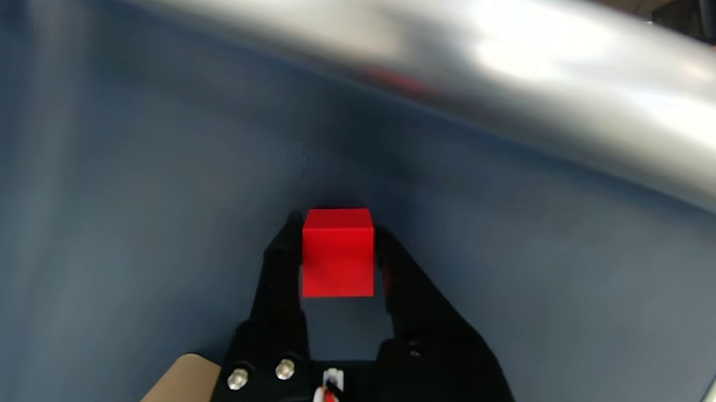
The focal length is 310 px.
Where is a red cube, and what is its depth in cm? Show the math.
Location: (338, 250)
Opposite edges: (338, 208), (338, 297)
Size in the image = 297 - 208 = 89 px
Real size ≈ 3.7 cm
Depth = focal length × real size / size in the image = 310 × 3.7 / 89 = 12.9 cm
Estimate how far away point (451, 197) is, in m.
0.14
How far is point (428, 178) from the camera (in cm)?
14.1
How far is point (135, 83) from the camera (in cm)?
15.3
